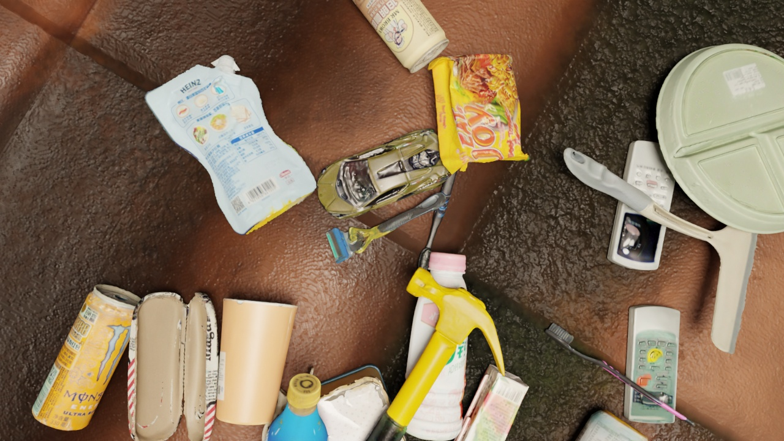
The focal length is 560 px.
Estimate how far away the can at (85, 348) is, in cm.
60.0
